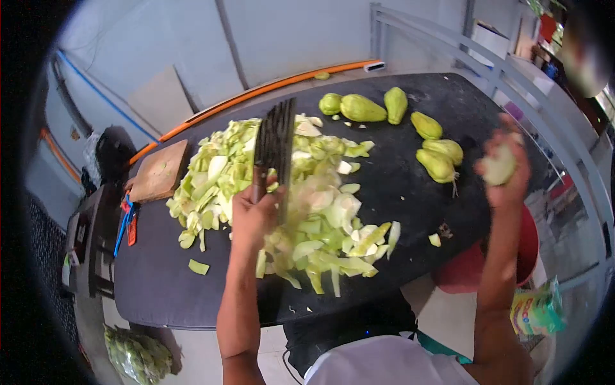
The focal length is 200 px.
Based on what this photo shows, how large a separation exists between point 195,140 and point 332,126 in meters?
0.532

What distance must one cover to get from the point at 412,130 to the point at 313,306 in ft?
1.868

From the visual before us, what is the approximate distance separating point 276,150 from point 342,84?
581mm

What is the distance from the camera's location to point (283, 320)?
30.9 centimetres

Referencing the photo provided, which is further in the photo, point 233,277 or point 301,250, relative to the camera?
point 301,250

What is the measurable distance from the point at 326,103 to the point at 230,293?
0.555 meters

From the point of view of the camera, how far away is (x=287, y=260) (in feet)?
1.210

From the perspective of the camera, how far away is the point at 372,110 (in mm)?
541

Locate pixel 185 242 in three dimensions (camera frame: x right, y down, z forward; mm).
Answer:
(-364, 155, 397)

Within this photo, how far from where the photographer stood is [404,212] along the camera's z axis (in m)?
0.422

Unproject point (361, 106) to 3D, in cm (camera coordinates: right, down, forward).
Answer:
(10.1, -21.7, 53.3)

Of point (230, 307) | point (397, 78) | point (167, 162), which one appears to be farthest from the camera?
point (397, 78)

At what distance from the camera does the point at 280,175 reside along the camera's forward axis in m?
0.332

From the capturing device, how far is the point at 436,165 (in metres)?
0.417

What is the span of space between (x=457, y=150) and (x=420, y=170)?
123mm

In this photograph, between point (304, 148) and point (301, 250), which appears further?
point (304, 148)

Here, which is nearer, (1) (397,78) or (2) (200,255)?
(2) (200,255)

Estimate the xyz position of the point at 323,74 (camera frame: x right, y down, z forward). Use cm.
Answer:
(-2.8, -95.1, 157.0)

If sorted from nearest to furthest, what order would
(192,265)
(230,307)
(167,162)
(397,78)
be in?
(230,307) → (192,265) → (167,162) → (397,78)

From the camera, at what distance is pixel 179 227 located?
426 millimetres

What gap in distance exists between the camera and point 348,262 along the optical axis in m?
0.355

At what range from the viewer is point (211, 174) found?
0.480 metres

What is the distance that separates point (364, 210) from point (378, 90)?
0.563m
